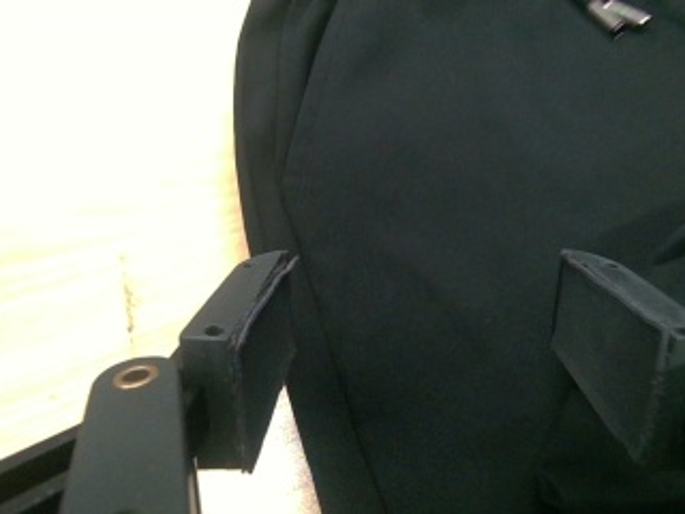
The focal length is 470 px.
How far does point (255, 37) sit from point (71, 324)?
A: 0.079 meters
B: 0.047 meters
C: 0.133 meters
C
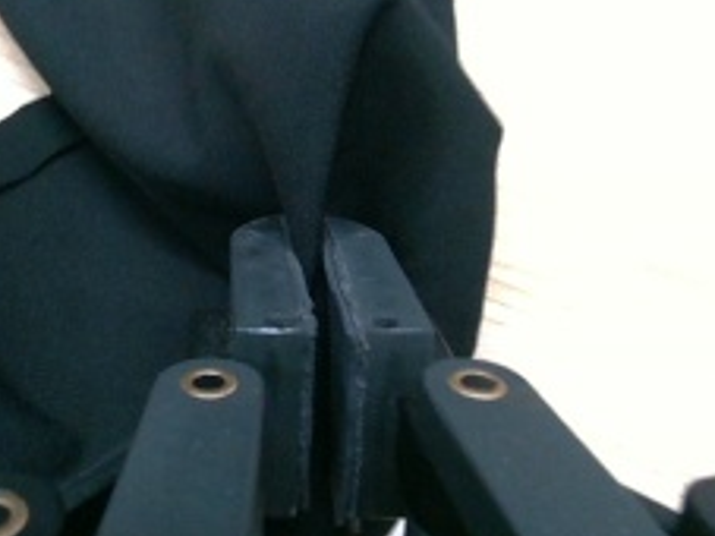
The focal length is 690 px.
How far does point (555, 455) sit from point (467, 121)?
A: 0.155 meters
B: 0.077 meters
B
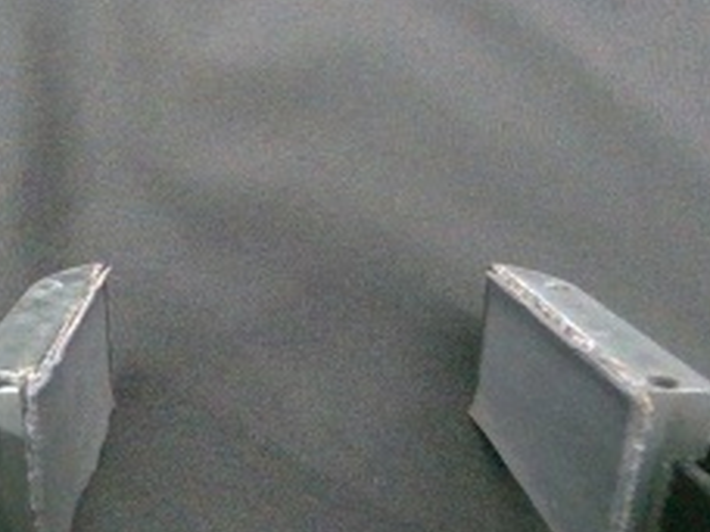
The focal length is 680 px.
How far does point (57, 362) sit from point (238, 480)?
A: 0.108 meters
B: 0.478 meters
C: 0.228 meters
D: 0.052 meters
D
